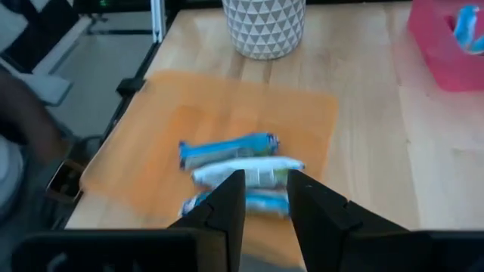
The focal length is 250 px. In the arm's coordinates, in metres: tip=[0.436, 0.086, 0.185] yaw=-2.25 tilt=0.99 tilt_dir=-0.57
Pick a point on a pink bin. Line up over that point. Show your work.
Pink bin: pixel (456, 67)
Going straight down, the gripper lands at: (283, 255)
Error right in the picture ≈ 0.240 m
Error up in the picture ≈ 0.204 m
Picture right, in the arm's axes = (cos(yaw), sin(yaw)) = (cos(-2.25), sin(-2.25)) = (-0.628, -0.778)
Picture up, in the arm's axes = (-sin(yaw), cos(yaw)) = (0.778, -0.628)
Move = error right × picture right + error up × picture up = 0.240 × (-0.628, -0.778) + 0.204 × (0.778, -0.628) = (0.008, -0.315) m
Goal = tip + move = (0.436, 0.086) + (0.008, -0.315) = (0.444, -0.229) m
Distance to move = √(0.008² + (-0.315)²) = 0.315 m
Lined up already (within 0.02 m)? 0.315 ≥ 0.02, so no
